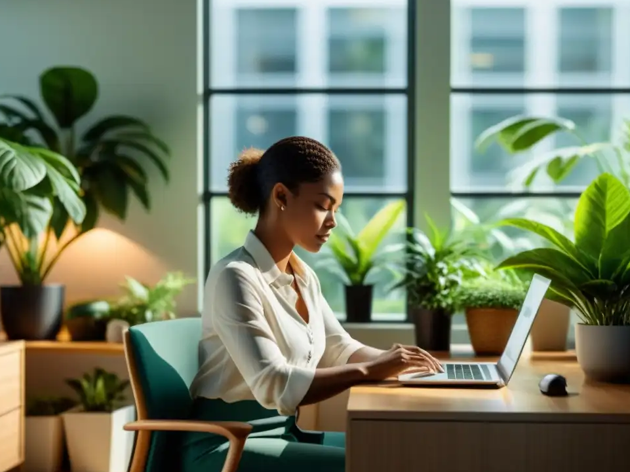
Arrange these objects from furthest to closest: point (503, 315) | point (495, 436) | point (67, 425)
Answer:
point (67, 425), point (503, 315), point (495, 436)

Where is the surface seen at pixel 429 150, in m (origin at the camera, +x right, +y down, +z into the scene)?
(0.62, -0.46, 5.03)

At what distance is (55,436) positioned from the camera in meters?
4.48

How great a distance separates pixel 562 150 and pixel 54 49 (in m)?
2.75

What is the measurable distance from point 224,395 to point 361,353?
1.50 ft

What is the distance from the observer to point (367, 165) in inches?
205

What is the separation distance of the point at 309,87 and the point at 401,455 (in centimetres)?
354

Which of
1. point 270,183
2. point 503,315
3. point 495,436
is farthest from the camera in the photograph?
point 503,315

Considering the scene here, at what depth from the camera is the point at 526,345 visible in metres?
3.51

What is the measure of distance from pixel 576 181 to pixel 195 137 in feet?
6.88

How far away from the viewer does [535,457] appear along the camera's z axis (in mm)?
1889

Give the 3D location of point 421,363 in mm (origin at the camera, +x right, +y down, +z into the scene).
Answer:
(251, 302, 2213)

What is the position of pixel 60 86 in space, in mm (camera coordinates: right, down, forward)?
(-1276, -753, 4684)

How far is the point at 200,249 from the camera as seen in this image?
5.13m

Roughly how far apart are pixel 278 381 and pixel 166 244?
309 cm

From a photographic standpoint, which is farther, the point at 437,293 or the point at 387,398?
the point at 437,293

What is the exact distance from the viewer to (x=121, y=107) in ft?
16.5

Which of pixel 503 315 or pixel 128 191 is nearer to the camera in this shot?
pixel 503 315

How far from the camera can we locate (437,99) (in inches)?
198

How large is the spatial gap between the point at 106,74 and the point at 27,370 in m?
1.63

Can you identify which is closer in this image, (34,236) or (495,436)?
(495,436)

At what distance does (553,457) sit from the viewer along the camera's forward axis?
189cm

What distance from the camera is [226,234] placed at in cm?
522
